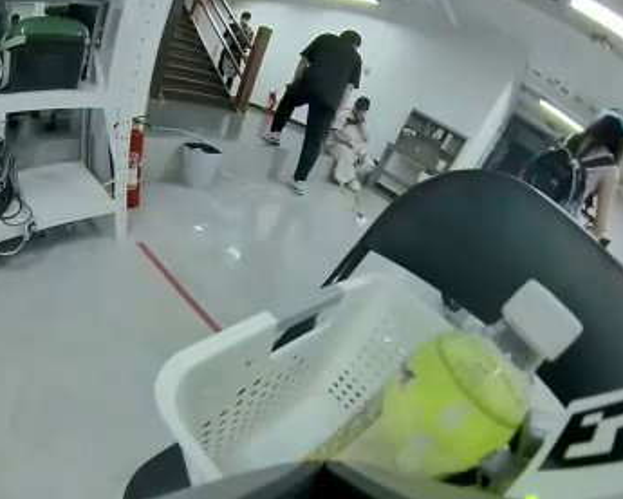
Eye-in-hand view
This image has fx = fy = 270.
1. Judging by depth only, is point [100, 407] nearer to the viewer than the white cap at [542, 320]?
No.
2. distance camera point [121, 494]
36.8cm.
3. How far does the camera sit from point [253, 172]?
236.4cm.
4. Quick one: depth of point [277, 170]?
257.8cm.
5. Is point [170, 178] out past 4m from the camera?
No.
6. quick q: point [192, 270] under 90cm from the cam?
No.
